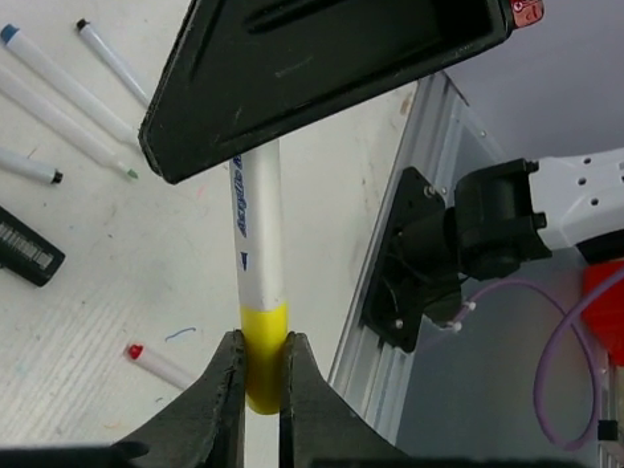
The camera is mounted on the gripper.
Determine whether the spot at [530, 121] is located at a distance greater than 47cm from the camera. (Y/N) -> Y
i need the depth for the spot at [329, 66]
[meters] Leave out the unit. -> 0.112
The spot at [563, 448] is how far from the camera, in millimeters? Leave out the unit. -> 665
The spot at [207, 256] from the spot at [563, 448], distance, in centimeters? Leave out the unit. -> 56.4
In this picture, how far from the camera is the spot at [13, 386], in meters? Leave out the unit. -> 0.269
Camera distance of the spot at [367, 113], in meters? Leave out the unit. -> 0.563
